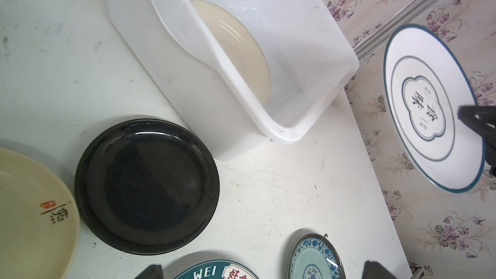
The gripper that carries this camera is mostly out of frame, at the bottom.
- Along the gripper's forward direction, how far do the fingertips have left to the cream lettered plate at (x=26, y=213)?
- about 8.0 cm
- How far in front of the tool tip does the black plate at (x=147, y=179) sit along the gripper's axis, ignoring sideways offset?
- about 14.9 cm
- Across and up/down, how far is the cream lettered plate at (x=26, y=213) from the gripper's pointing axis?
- 20.4 cm to the left, 3.3 cm down
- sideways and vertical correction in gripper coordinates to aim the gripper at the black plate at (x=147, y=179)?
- 13.7 cm to the left, 4.4 cm down
